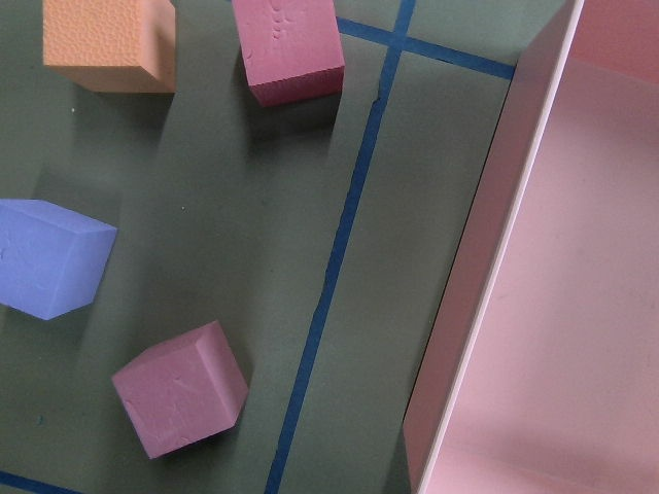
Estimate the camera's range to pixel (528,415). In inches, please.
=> 14.2 inches.
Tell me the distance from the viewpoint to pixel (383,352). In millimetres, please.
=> 357 millimetres.
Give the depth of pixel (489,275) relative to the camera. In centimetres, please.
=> 25.5 centimetres.
